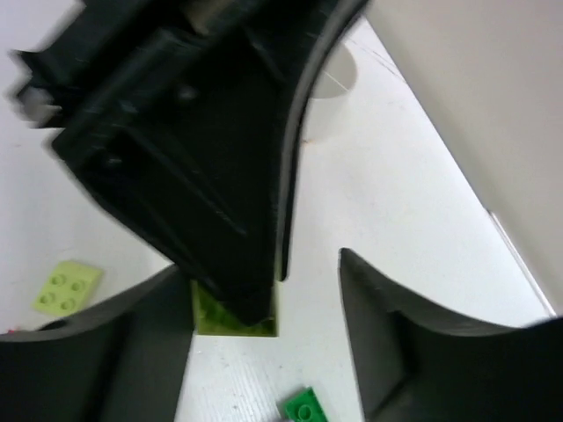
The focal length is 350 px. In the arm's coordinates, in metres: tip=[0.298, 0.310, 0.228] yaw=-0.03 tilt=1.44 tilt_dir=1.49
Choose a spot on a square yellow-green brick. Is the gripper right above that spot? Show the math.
Square yellow-green brick: at (65, 294)
Spot straight below the gripper: (271, 258)
Offset right in the image ≈ -0.115 m
Offset up in the image ≈ 0.031 m, ignoring height (the point only appears below the landing spot because of the viewpoint)
Image right, in the arm's axes = (cos(yaw), sin(yaw)) = (cos(-0.03), sin(-0.03)) = (1.000, -0.030)
Image up, in the arm's axes = (-sin(yaw), cos(yaw)) = (0.030, 1.000)
Move = offset right × image right + offset up × image up = -0.115 × (1.000, -0.030) + 0.031 × (0.030, 1.000) = (-0.114, 0.034) m
Target = tip + move = (0.298, 0.310) + (-0.114, 0.034) = (0.184, 0.344) m
Distance to move = √((-0.114)² + 0.034²) = 0.119 m
Lined up (within 0.02 m)? 0.119 ≥ 0.02, so no
